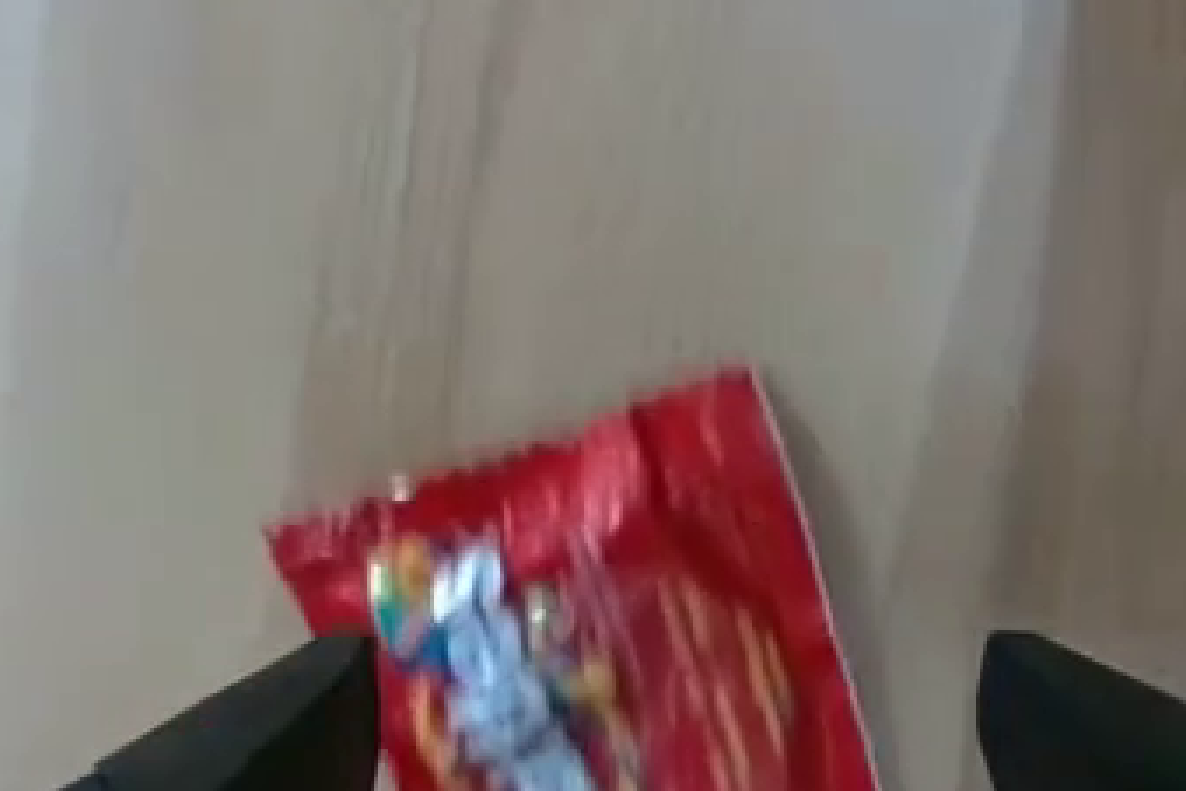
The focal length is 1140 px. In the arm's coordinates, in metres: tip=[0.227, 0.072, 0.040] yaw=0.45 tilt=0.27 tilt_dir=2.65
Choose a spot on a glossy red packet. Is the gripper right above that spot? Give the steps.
Glossy red packet: at (603, 677)
Where the gripper would land: (722, 591)
Offset right in the image: about -0.016 m
Offset up in the image: about -0.012 m
Image right, in the arm's axes = (cos(yaw), sin(yaw)) = (cos(0.45), sin(0.45)) = (0.900, 0.435)
Image up, in the arm's axes = (-sin(yaw), cos(yaw)) = (-0.435, 0.900)
Move = offset right * image right + offset up * image up = -0.016 * (0.900, 0.435) + (-0.012) * (-0.435, 0.900) = (-0.009, -0.018) m
Goal = tip + move = (0.227, 0.072) + (-0.009, -0.018) = (0.218, 0.054) m
Distance to move = sqrt((-0.009)^2 + (-0.018)^2) = 0.02012 m
Lined up (within 0.02 m)? 0.02012 >= 0.02, so no
